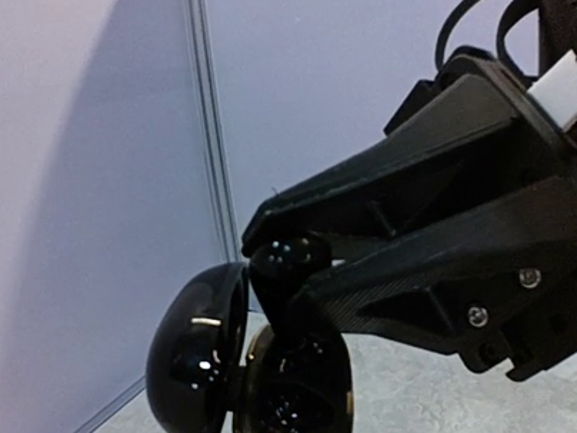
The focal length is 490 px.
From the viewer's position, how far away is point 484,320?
130 mm

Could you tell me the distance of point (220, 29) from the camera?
2.999ft

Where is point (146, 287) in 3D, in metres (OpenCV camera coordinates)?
(-0.255, 0.128, 0.841)

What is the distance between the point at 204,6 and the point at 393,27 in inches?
15.33

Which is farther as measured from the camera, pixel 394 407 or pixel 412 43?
pixel 412 43

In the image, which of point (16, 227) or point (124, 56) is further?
point (124, 56)

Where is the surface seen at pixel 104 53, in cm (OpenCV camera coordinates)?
(-30.0, -26.7, 72.9)

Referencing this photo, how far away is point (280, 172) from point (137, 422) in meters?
0.535

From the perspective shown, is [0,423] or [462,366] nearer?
[0,423]

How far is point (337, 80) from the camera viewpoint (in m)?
0.840

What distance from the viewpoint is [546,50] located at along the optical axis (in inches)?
7.33

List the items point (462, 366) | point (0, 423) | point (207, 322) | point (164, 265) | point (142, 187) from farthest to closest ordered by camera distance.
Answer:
point (164, 265)
point (142, 187)
point (462, 366)
point (0, 423)
point (207, 322)

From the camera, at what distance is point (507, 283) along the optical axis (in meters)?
0.124

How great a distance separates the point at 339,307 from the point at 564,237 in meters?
0.058

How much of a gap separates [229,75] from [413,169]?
88.2cm

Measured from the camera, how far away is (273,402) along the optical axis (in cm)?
9.4

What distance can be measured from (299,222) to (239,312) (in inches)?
0.94

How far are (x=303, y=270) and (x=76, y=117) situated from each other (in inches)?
27.18

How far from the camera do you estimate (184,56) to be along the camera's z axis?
2.986ft

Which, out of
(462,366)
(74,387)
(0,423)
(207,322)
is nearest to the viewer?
(207,322)

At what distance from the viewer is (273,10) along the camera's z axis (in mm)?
851

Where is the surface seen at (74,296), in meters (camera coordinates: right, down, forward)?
(-0.330, 0.123, 0.696)

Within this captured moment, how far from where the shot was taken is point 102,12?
713mm
